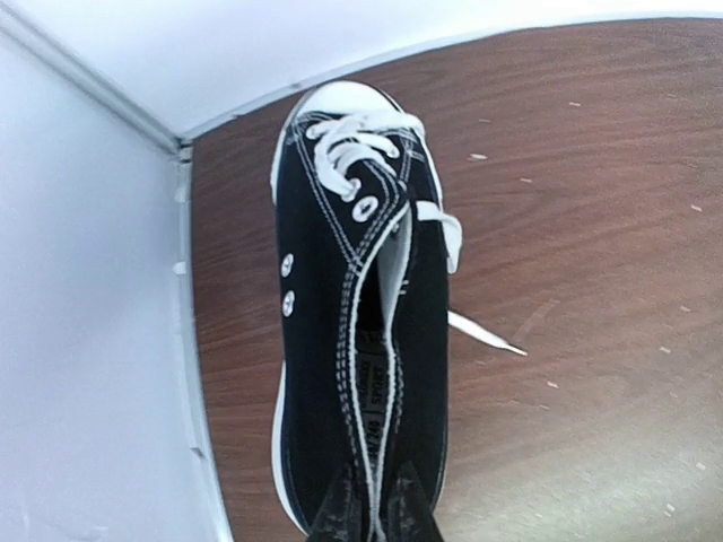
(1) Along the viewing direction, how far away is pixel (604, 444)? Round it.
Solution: around 28 cm
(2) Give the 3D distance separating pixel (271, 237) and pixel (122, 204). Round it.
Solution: around 21 cm
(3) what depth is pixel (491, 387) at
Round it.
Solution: around 32 cm
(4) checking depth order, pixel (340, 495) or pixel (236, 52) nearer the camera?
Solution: pixel (340, 495)
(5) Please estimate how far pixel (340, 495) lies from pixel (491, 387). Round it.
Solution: around 28 cm
